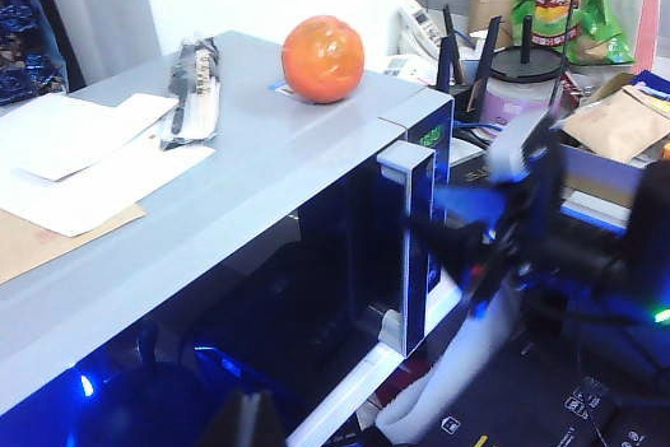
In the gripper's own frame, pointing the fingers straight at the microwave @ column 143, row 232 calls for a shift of 4.1 inches left and 5.9 inches down.
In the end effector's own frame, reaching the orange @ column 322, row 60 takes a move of 0.8 inches right, 3.1 inches down and 16.3 inches forward.
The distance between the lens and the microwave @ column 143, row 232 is 15.6 inches.
